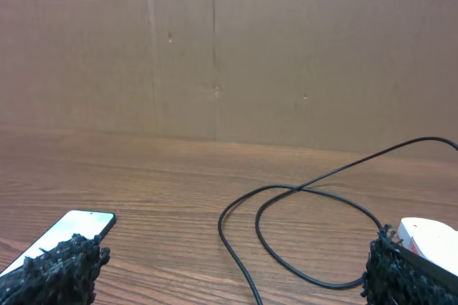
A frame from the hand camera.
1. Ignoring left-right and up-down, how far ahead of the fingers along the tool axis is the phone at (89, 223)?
228 millimetres
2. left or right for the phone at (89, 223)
left
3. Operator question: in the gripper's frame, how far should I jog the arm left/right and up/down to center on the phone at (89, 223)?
left: 200 millimetres, down: 178 millimetres
